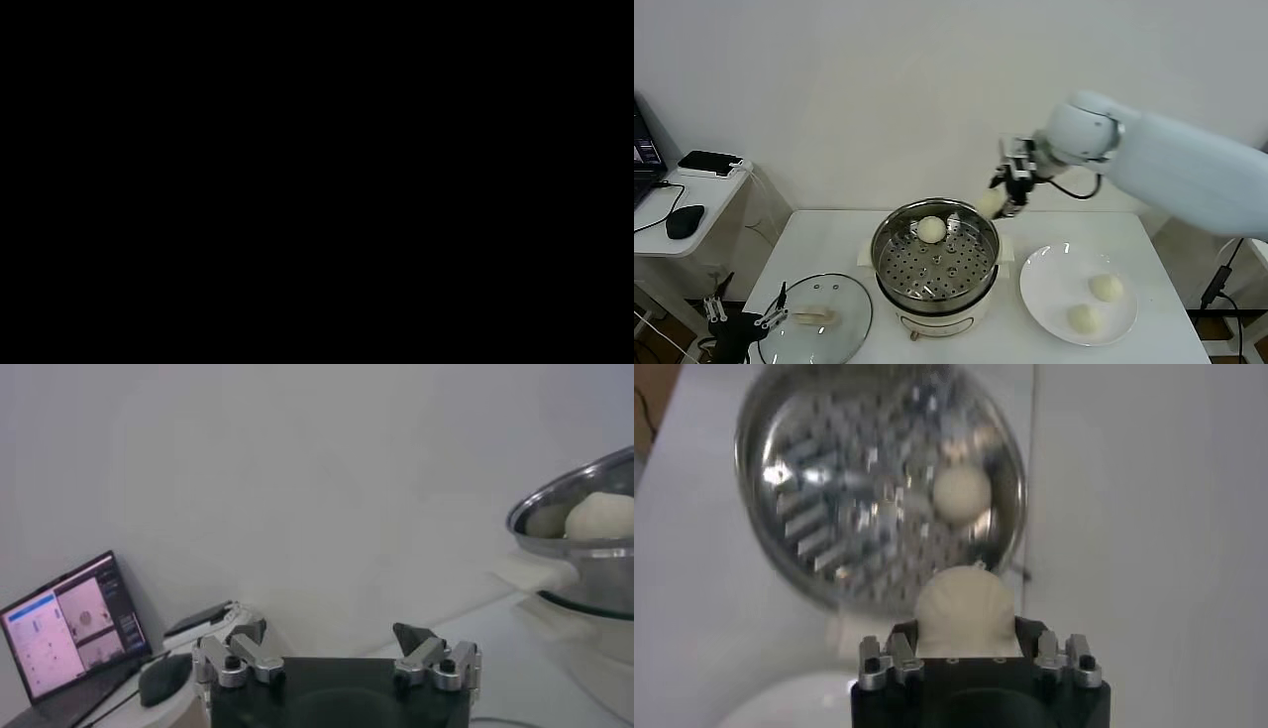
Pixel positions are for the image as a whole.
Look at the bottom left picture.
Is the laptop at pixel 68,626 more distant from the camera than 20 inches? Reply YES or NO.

YES

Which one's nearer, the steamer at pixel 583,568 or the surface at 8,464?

steamer at pixel 583,568

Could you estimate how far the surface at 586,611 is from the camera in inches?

11.5

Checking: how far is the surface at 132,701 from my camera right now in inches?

19.0

